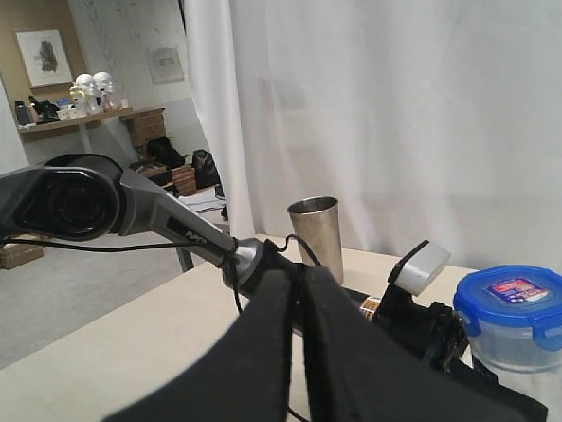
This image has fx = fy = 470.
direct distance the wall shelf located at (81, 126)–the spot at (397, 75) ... 4.50 metres
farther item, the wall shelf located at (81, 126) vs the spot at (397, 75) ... the wall shelf located at (81, 126)
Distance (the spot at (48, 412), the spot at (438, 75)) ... 0.74 metres
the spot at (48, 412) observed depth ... 0.63 metres
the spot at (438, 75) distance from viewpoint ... 0.74 metres
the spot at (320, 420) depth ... 0.09 metres
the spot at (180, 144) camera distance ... 5.69 metres
